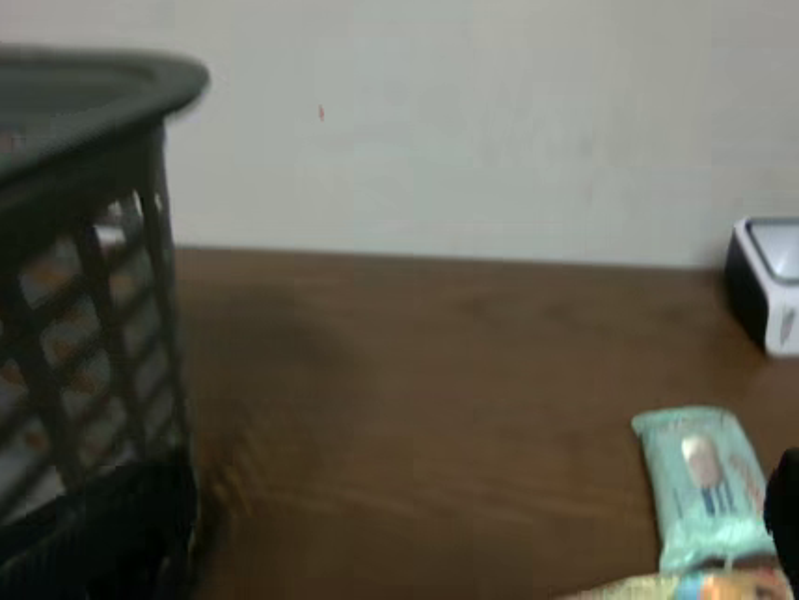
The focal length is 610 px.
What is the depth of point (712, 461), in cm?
38.6
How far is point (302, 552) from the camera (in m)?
0.361
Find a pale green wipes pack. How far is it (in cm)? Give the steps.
Position in the image: (703, 463)
Endpoints: (655, 494), (763, 473)
Apparent size = √((763 - 655)² + (494 - 473)²) = 110 px
Actual size ≈ 6.8 cm
Depth = focal length × actual size / apparent size = 610 × 6.8 / 110 = 37.7 cm
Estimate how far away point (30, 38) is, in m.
0.599
